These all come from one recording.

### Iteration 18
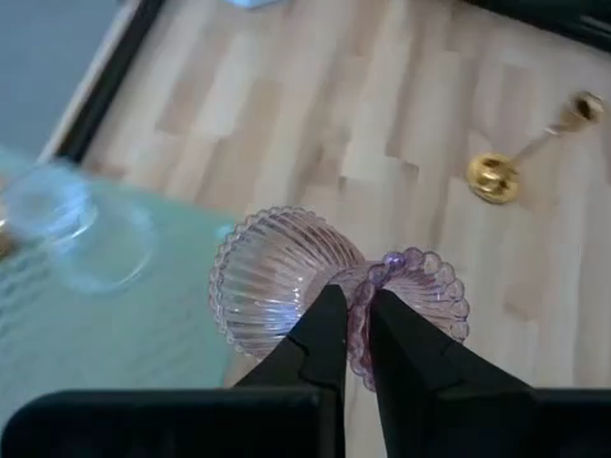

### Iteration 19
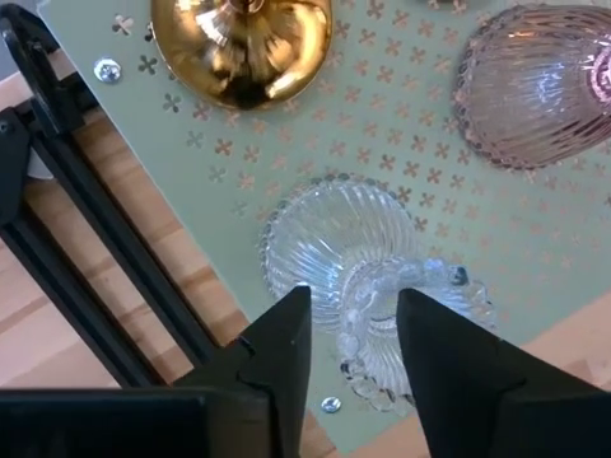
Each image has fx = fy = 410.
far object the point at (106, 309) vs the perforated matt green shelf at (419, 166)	the point at (106, 309)
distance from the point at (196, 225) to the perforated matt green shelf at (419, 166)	10 centimetres
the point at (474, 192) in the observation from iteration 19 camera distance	18 centimetres
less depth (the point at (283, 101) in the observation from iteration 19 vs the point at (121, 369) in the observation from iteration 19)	the point at (283, 101) in the observation from iteration 19
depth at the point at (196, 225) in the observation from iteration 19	17 centimetres
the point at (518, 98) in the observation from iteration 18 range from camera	55 centimetres
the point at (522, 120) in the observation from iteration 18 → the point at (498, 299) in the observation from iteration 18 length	25 centimetres
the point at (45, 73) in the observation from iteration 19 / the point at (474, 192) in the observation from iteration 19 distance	27 centimetres
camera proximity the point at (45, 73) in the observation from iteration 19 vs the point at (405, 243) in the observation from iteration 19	the point at (405, 243) in the observation from iteration 19
